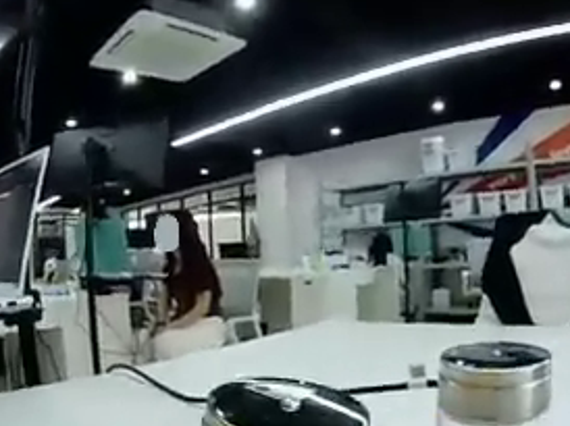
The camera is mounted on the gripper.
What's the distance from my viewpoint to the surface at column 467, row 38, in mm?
Somewhere near 3723 mm.
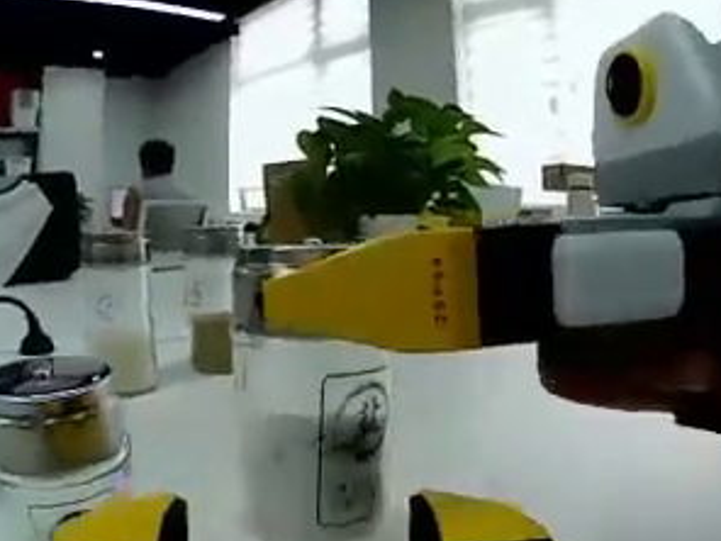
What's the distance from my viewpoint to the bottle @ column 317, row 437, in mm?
Somewhere near 122 mm.
